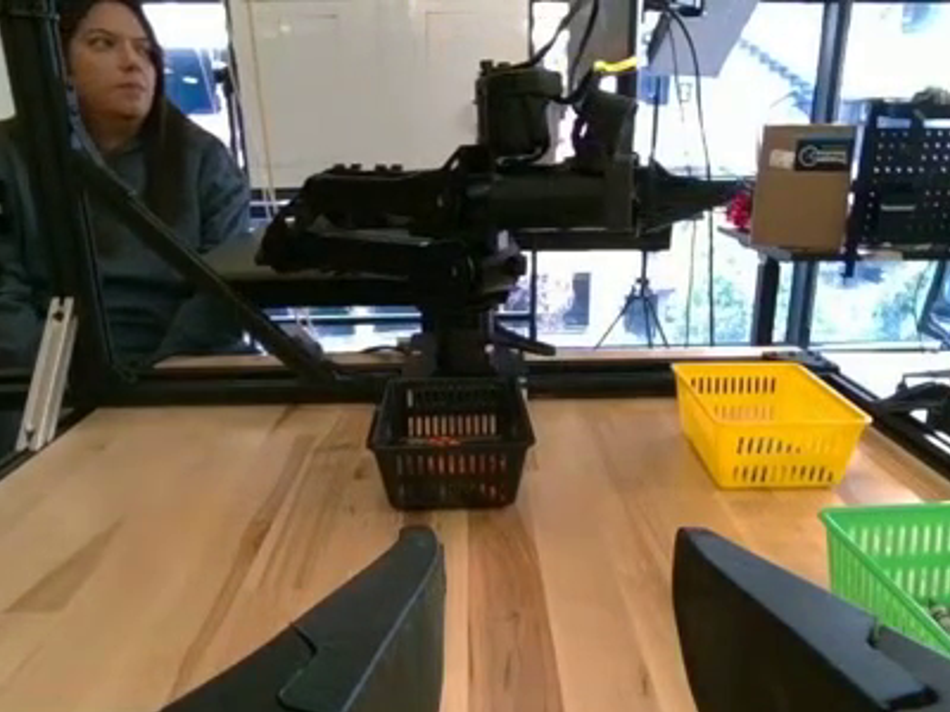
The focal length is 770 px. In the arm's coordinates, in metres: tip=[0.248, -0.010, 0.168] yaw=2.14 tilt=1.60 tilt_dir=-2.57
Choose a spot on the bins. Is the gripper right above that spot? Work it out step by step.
Bins: pixel (454, 461)
Going straight down, the gripper lands: below the image
Error right in the image ~ -0.042 m
Error up in the image ~ 0.385 m
Image right, in the arm's axes = (cos(yaw), sin(yaw)) = (cos(2.14), sin(2.14)) = (-0.539, 0.842)
Image up, in the arm's axes = (-sin(yaw), cos(yaw)) = (-0.842, -0.539)
Move = error right * image right + error up * image up = -0.042 * (-0.539, 0.842) + 0.385 * (-0.842, -0.539) = (-0.302, -0.243) m
Goal = tip + move = (0.248, -0.010) + (-0.302, -0.243) = (-0.054, -0.253) m
Distance to move = sqrt((-0.302)**2 + (-0.243)**2) = 0.388 m
Lined up (within 0.02 m)? 0.388 >= 0.02, so no
